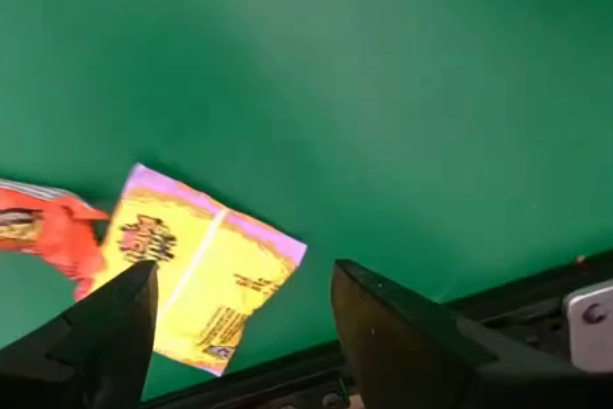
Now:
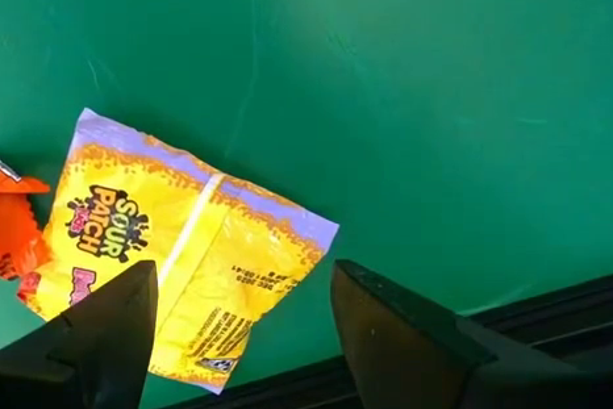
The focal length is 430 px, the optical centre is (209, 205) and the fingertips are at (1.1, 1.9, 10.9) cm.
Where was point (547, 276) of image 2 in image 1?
[461, 282]
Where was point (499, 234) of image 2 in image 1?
[421, 252]
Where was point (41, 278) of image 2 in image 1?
[94, 281]
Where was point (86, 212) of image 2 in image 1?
[132, 233]
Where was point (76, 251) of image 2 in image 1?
[123, 261]
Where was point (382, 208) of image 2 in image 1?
[336, 234]
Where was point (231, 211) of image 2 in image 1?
[232, 234]
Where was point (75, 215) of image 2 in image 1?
[125, 235]
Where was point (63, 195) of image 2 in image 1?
[117, 221]
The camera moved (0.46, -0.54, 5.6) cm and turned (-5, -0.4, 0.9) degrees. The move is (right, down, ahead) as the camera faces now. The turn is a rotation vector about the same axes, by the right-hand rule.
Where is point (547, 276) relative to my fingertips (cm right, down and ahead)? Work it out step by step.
Match in image 1: (461, 282)
Lens distortion: small
Corrected for the turn = (461, 282) rotated by (5, 0.4, -0.9) degrees = (463, 240)
Disparity in x = 463 - 547 = -84 px
Pixels from centre = 463 - 209 = 254 px
Depth = (focal length * move right - pixels from centre * move ahead) / disparity = (430 * 0.46 - 254 * 5.6) / (-84) = (197.8 - 1422.4) / (-84) = -1224.6 / (-84) = 14.6 cm
Right of the camera ~ 11.7 cm
Down from the camera ~ 2.4 cm
From the fingertips = (right, down, depth) - fingertips = (11.7, 2.4, 14.6) - (1.1, 1.9, 10.9) = (10.6, 0.5, 3.7) cm
Between the fingers? no
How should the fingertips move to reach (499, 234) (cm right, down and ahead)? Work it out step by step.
Match in image 1: (421, 252)
Lens distortion: small
Corrected for the turn = (421, 252) rotated by (5, 0.4, -0.9) degrees = (424, 211)
Disparity in x = 424 - 499 = -75 px
Pixels from centre = 424 - 209 = 215 px
Depth = (focal length * move right - pixels from centre * move ahead) / disparity = (430 * 0.46 - 215 * 5.6) / (-75) = (197.8 - 1204) / (-75) = -1006.2 / (-75) = 13.4 cm
Right of the camera = (x - centre x) * depth / focal length = (499 - 209) * 13.4 / 430 = 9.0 cm
Down from the camera = (y - centre y) * depth / focal length = (234 - 205) * 13.4 / 430 = 0.9 cm
From the fingertips = (right, down, depth) - fingertips = (9.0, 0.9, 13.4) - (1.1, 1.9, 10.9) = (7.9, -1.0, 2.5) cm
Between the fingers? no
